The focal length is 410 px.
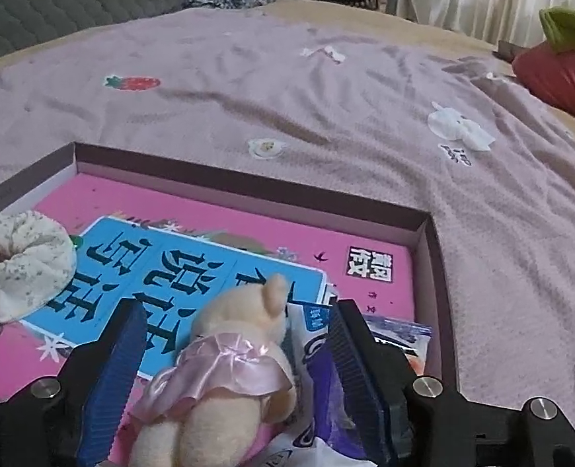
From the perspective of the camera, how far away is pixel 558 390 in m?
0.194

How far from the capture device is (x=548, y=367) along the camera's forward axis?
20.7 centimetres

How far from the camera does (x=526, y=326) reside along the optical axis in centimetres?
23.3

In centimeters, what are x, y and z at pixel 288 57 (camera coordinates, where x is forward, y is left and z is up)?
(62.5, -0.6, 28.7)

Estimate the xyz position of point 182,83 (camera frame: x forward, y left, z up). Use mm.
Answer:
(497, 135, 196)

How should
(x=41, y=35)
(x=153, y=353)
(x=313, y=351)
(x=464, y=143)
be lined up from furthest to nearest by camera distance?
(x=41, y=35) > (x=464, y=143) > (x=153, y=353) > (x=313, y=351)

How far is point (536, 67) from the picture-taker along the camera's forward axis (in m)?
0.788

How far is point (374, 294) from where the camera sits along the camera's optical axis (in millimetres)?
251

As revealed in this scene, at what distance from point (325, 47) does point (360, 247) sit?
1.747 ft

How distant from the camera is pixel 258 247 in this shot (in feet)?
0.909

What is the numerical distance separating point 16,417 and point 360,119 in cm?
46.4

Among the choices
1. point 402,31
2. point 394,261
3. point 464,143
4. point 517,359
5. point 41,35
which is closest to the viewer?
point 517,359

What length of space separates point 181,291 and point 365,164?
8.55 inches

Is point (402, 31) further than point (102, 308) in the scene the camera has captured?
Yes

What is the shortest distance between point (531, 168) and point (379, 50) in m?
0.460

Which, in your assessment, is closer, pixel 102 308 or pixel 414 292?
pixel 102 308

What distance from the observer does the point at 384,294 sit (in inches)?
9.88

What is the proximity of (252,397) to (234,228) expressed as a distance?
0.586ft

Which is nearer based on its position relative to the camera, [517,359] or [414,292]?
[517,359]

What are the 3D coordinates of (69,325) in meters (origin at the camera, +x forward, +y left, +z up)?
(0.193, 0.116, -0.052)

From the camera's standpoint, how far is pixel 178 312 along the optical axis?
21.7 cm

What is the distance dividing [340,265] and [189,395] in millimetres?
168

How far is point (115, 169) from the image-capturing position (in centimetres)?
31.8
